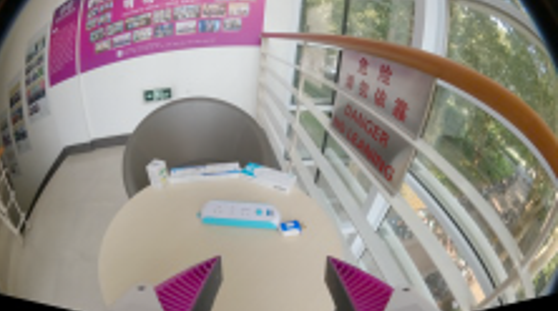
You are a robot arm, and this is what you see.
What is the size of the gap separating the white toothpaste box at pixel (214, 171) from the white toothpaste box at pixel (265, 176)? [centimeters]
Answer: 1.0 centimetres.
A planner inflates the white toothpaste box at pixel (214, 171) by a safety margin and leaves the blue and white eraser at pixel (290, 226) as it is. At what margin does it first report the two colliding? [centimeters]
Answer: 22.4 centimetres.
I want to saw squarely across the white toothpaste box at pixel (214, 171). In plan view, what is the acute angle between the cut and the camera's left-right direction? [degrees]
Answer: 72 degrees.
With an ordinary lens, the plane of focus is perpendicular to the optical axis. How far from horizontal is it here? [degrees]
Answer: 59 degrees.
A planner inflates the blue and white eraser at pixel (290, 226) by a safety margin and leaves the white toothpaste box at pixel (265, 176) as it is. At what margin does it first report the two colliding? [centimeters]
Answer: 12.6 centimetres.
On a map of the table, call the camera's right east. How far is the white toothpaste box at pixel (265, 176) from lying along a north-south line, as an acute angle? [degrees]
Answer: 73 degrees.
